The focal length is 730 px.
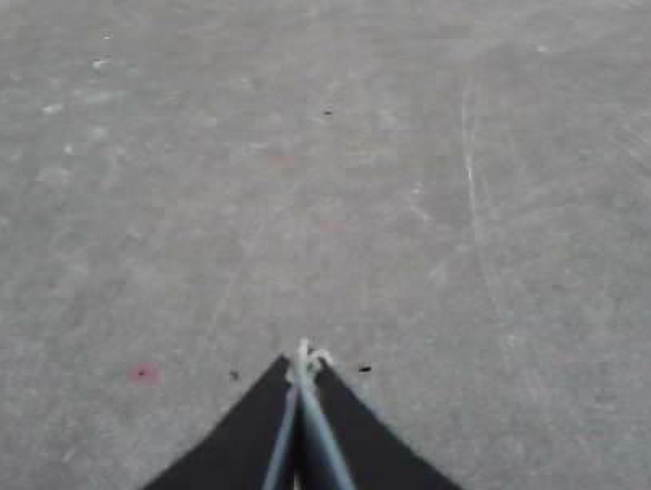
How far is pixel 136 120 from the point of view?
0.48 m

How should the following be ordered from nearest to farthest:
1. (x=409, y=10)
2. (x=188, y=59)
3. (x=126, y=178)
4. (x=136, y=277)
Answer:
(x=136, y=277), (x=126, y=178), (x=188, y=59), (x=409, y=10)

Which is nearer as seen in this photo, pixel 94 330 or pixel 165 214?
pixel 94 330

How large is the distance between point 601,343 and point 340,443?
10.02 inches

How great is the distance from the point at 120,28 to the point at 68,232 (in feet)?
1.05

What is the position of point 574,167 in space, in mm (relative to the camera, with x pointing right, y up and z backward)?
(152, 48, -449)

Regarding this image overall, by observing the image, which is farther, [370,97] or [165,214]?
[370,97]

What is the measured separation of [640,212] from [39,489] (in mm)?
331

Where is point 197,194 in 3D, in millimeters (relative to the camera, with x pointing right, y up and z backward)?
(-72, 28, -410)

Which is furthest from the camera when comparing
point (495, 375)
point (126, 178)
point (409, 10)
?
point (409, 10)

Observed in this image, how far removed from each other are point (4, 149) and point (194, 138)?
0.12 m

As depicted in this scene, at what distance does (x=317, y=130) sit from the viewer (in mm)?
482

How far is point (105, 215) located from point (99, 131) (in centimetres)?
10.4

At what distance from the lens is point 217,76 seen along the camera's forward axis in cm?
54.9

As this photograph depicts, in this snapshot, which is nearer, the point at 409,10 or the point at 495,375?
the point at 495,375

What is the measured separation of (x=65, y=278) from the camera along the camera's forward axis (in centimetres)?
34.3

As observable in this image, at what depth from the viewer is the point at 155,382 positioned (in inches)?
11.48

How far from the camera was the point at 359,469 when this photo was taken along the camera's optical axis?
0.09 meters

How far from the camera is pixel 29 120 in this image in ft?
1.57

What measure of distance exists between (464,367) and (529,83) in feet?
1.05

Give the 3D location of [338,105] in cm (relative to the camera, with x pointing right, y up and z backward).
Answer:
(0.9, 9.9, -51.5)

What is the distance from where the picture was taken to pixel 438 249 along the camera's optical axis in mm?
373

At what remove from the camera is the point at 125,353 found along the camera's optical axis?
0.30 metres
